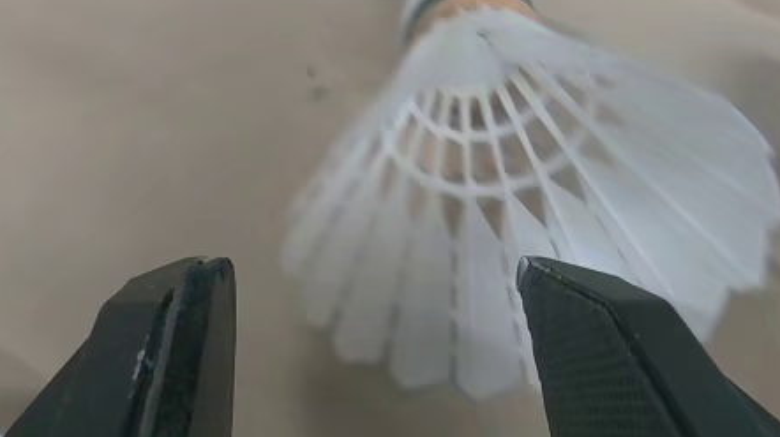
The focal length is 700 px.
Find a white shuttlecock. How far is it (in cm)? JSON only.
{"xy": [519, 198], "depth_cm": 12.2}
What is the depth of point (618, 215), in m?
0.120
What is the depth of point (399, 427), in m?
0.095
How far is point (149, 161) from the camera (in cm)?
11.9
